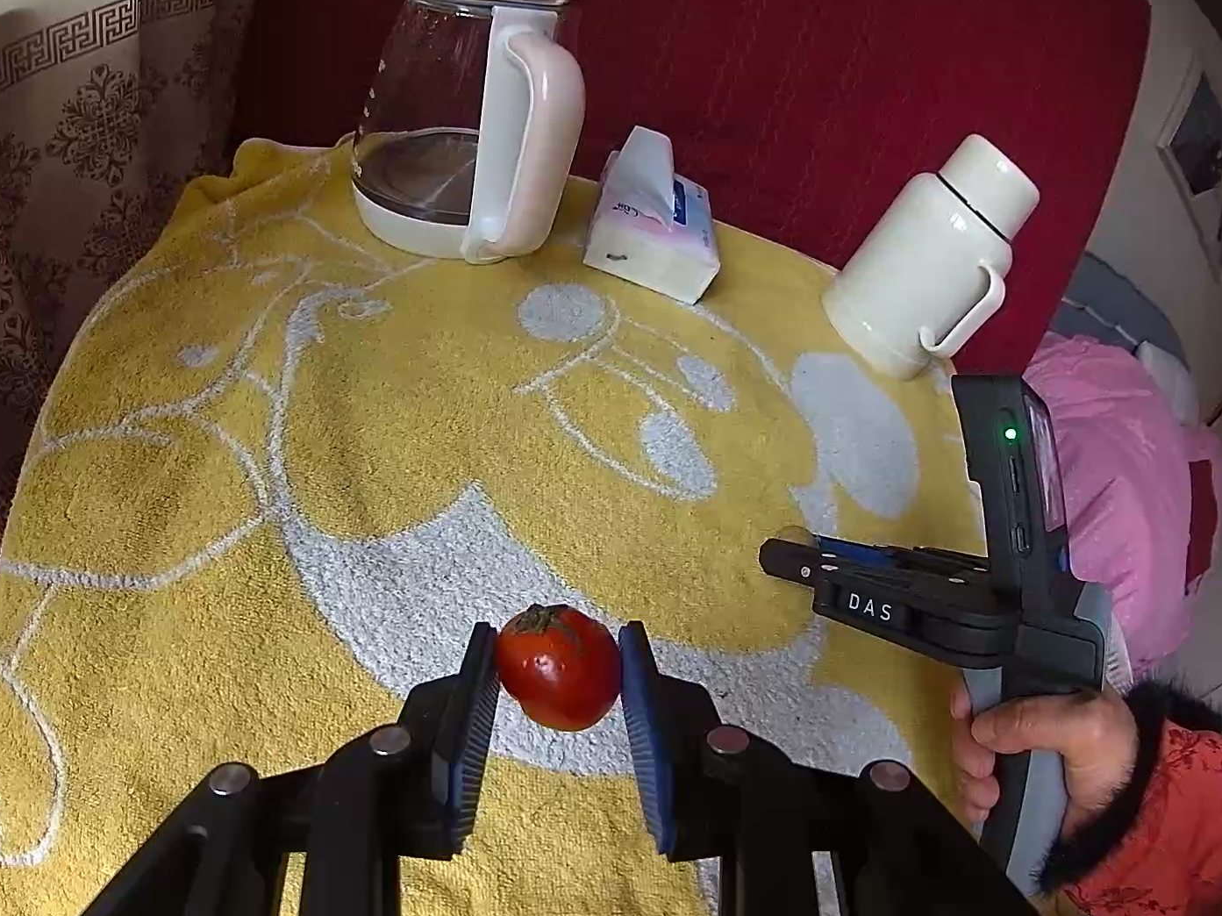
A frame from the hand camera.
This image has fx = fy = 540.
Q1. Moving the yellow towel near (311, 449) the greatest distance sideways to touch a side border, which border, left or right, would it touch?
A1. Right.

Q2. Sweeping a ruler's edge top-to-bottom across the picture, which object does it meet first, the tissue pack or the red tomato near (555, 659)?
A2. The tissue pack.

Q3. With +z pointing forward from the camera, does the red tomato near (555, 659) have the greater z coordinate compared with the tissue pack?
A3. No.

